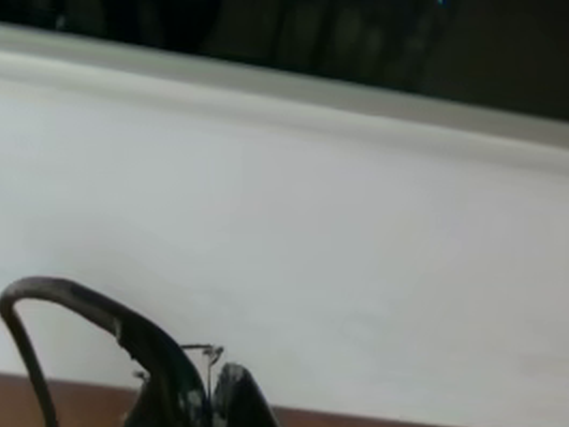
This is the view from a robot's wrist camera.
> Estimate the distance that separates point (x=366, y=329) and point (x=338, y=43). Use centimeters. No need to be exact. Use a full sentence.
The distance from point (x=366, y=329) to point (x=338, y=43) is 30 centimeters.
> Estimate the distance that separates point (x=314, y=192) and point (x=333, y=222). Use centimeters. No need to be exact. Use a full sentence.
The distance from point (x=314, y=192) to point (x=333, y=222) is 4 centimeters.
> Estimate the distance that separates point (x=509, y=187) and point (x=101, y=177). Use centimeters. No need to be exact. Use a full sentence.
The distance from point (x=509, y=187) to point (x=101, y=177) is 36 centimeters.
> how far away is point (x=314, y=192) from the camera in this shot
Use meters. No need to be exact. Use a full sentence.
The z-distance from the camera to point (x=314, y=192) is 0.63 meters.
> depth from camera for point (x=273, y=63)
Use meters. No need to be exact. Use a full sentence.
Along the camera's viewing axis, point (x=273, y=63) is 0.62 meters out.
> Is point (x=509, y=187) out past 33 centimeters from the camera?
yes
